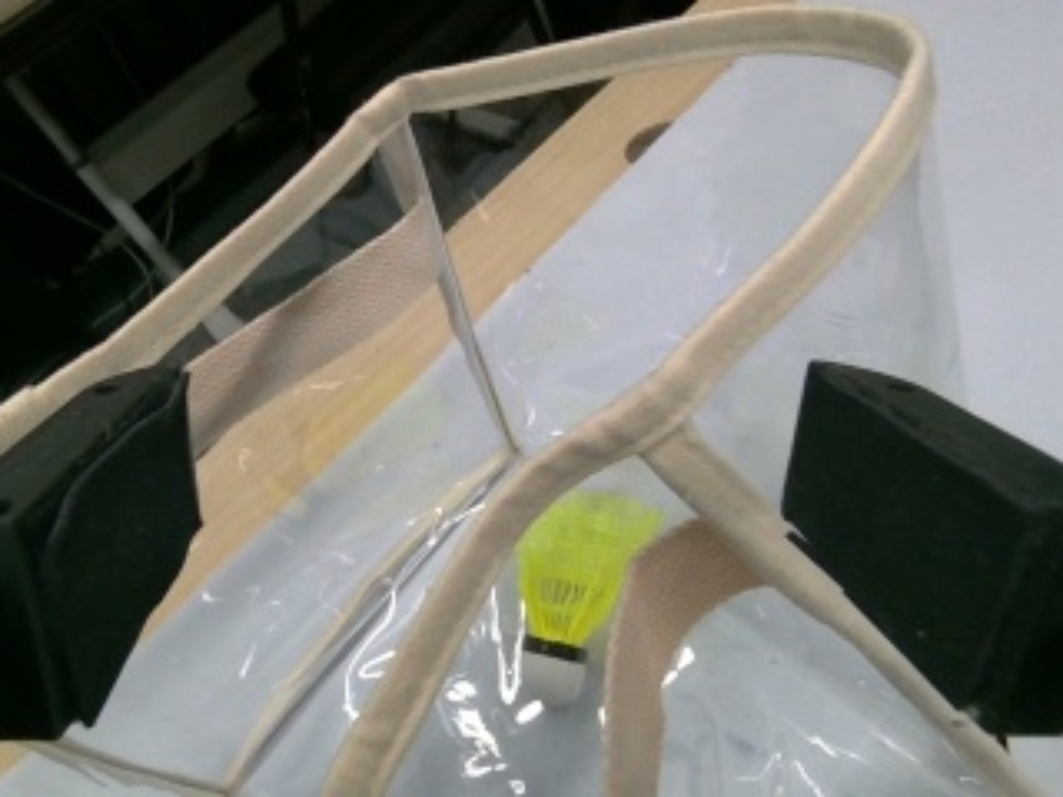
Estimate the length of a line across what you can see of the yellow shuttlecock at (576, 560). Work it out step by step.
Physical size ≈ 8.3 cm
Opposite edges: (525, 666), (610, 493)
Size in pixels = √((610 − 525)² + (666 − 493)²) = 193 px
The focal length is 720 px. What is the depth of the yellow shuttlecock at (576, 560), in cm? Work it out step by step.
Distance = focal length × physical size ÷ size in pixels = 720 × 8.3 ÷ 193 = 31.0 cm
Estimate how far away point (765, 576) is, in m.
0.14
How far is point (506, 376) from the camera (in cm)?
38.4
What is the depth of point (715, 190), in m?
0.41
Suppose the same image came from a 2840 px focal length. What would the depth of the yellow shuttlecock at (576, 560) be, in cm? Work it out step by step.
Distance = focal length × physical size ÷ size in pixels = 2840 × 8.3 ÷ 193 = 122.1 cm
